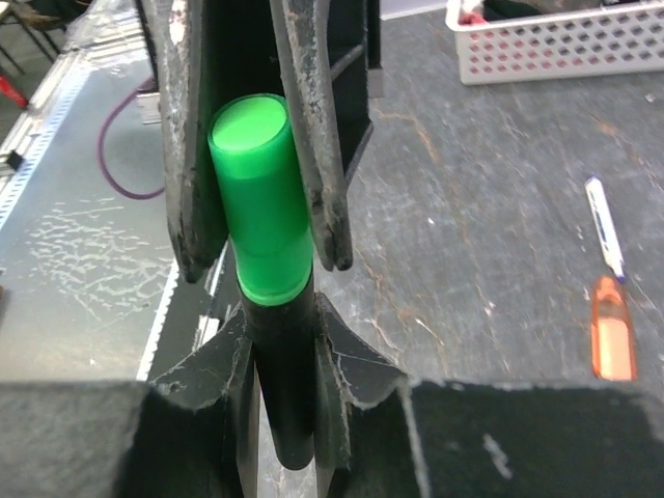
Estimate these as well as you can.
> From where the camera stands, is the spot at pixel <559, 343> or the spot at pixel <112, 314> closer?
the spot at pixel <559, 343>
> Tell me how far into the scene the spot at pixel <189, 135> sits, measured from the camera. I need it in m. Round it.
0.08 meters
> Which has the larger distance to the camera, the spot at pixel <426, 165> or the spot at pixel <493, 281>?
the spot at pixel <426, 165>
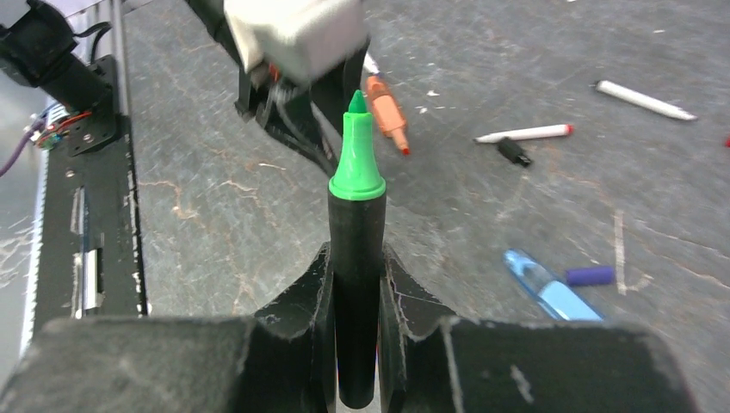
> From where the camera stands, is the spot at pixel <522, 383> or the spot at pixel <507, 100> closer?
the spot at pixel <522, 383>
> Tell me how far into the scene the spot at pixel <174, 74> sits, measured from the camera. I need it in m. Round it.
0.53 meters
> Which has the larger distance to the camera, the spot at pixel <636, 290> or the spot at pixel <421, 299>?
the spot at pixel <636, 290>
